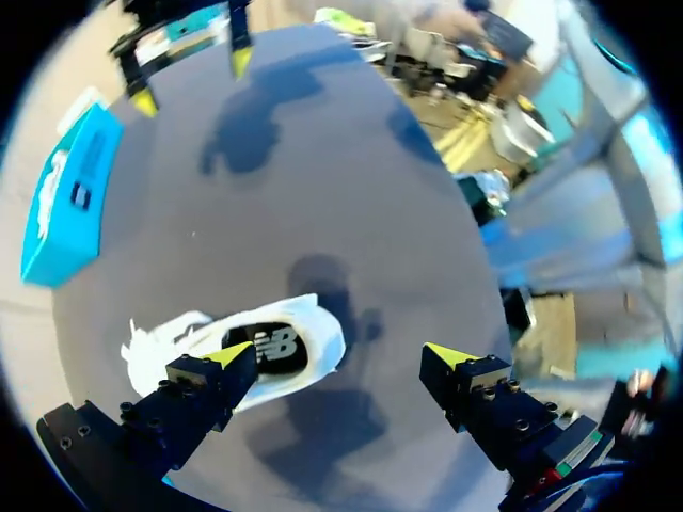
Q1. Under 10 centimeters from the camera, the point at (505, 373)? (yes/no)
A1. Yes

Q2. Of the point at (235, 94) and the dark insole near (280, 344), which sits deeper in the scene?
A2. The more distant is the point at (235, 94).

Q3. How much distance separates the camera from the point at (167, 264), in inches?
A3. 9.8 inches from the camera.

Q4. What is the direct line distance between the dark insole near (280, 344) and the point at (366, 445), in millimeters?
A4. 188 millimeters

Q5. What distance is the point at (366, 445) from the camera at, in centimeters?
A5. The camera is 22.3 centimeters from the point at (366, 445).

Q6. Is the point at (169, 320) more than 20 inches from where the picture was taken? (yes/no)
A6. No

